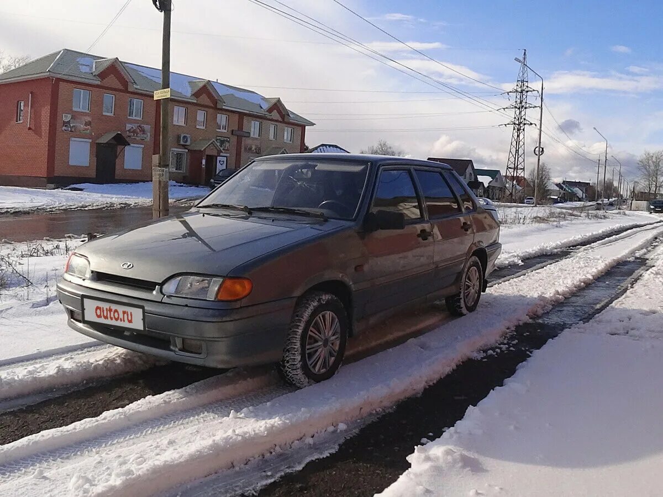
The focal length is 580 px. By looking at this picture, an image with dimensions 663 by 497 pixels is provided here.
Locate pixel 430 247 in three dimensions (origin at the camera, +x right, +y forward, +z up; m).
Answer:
(0.88, 5.16, 0.01)

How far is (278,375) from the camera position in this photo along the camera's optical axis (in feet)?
12.9

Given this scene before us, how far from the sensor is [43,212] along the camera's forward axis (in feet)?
65.7

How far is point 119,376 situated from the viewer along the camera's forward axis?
13.0 feet

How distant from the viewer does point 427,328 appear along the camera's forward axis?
552 centimetres

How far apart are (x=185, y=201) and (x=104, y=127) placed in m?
11.0

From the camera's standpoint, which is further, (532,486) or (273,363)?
(273,363)

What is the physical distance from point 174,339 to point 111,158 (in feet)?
117

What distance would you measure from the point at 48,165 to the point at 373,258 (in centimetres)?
3322

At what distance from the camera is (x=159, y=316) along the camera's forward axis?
3.34 meters

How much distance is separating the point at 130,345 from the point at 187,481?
112 centimetres

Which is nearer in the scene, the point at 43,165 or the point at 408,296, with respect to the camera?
the point at 408,296

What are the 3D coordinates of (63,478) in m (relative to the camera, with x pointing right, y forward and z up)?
(-1.21, 2.60, -1.04)

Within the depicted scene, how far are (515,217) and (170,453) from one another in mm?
23982

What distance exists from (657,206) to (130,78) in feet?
180

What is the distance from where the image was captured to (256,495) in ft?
8.55

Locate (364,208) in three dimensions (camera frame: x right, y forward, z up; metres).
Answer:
(0.26, 4.42, 0.31)

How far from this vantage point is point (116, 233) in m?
4.27

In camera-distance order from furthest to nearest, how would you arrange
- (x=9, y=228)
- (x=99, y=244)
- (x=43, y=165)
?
1. (x=43, y=165)
2. (x=9, y=228)
3. (x=99, y=244)

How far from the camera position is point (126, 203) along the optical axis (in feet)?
83.8

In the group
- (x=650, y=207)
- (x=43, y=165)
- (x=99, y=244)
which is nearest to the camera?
(x=99, y=244)

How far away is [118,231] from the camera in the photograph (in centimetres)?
438

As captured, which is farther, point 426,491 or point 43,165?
point 43,165
